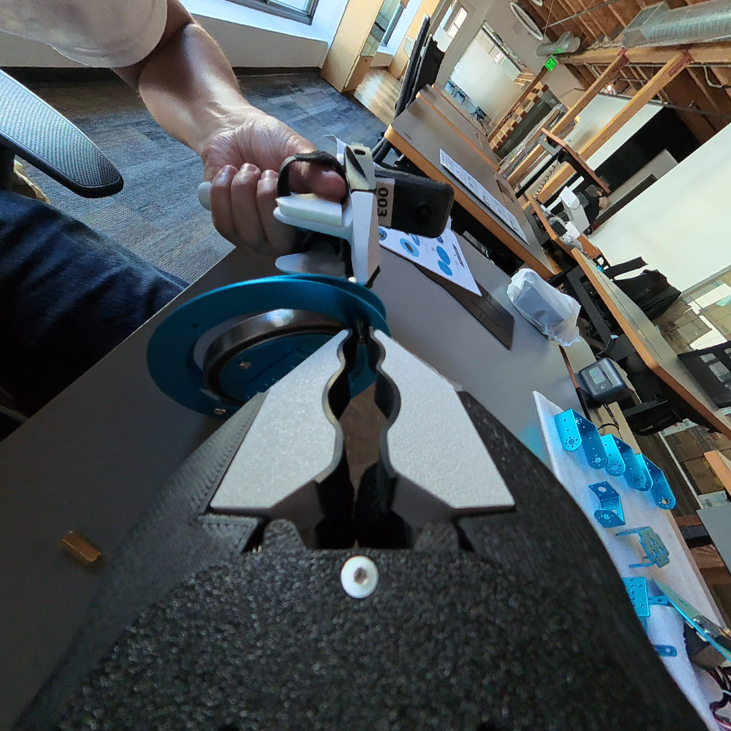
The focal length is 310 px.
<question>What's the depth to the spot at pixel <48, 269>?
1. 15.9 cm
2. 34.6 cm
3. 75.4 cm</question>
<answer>2. 34.6 cm</answer>
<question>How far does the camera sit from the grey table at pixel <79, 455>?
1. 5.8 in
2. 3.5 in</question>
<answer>1. 5.8 in</answer>
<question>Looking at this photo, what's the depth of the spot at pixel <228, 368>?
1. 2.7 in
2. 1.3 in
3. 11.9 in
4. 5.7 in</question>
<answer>4. 5.7 in</answer>
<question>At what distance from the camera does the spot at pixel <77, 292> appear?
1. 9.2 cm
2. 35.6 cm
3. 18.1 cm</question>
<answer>2. 35.6 cm</answer>
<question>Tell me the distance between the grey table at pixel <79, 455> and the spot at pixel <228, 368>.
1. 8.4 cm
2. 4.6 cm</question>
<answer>1. 8.4 cm</answer>
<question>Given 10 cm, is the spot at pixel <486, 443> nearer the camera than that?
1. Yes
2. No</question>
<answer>1. Yes</answer>
